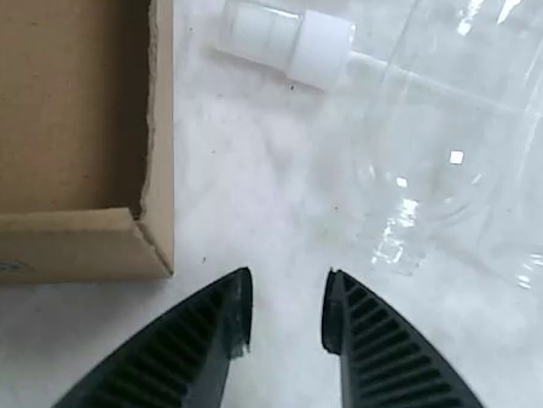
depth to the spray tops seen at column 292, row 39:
178 millimetres
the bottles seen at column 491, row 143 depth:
185 millimetres
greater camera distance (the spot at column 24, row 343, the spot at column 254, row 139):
the spot at column 254, row 139
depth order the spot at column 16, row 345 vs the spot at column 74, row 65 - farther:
the spot at column 74, row 65
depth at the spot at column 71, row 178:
174 millimetres
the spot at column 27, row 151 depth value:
177 millimetres
